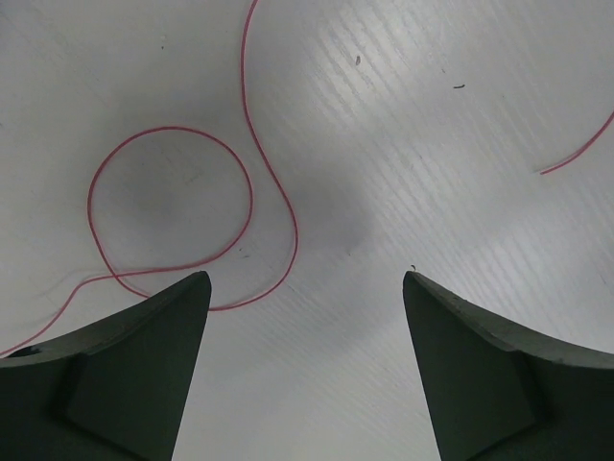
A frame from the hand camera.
### Please report the distance between the lens and point column 137, row 427.
9 centimetres

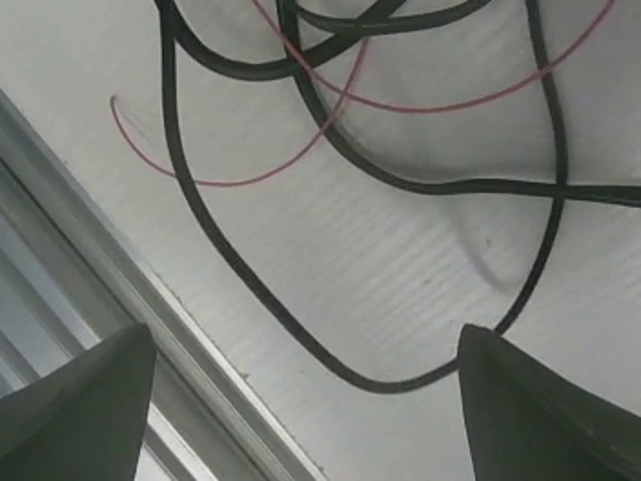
### Please report the distance between the lens and point column 483, row 152.
21 centimetres

